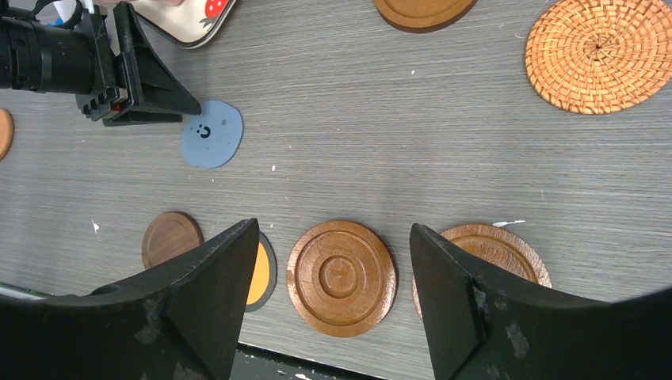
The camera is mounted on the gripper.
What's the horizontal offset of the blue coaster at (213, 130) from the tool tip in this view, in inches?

5.7 in to the left

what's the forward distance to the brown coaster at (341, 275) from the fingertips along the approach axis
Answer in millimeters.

65 mm

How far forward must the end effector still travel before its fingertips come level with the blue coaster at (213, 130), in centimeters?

23.0 cm

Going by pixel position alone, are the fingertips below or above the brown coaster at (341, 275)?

above

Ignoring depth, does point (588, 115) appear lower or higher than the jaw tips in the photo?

higher

